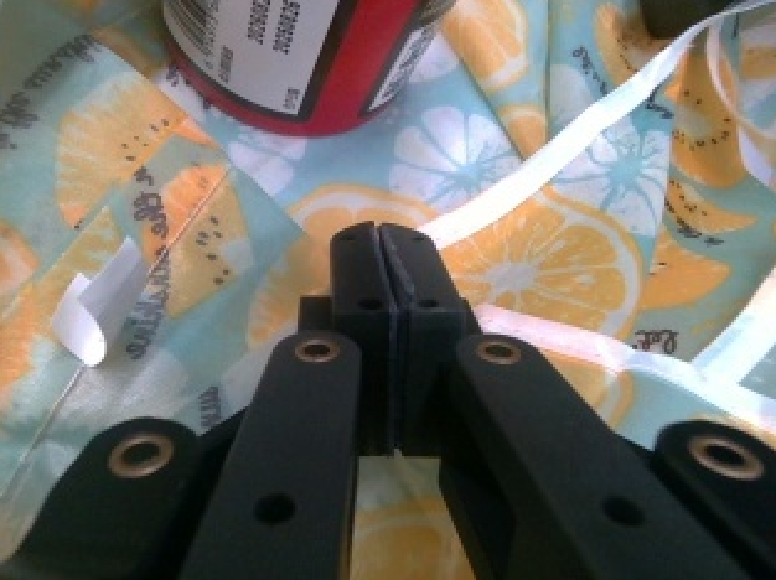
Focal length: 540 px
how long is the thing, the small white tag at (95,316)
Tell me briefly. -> Probably 20 mm.
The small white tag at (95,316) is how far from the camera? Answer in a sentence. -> Its depth is about 82 mm.
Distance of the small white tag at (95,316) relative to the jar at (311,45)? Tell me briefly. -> About 62 mm.
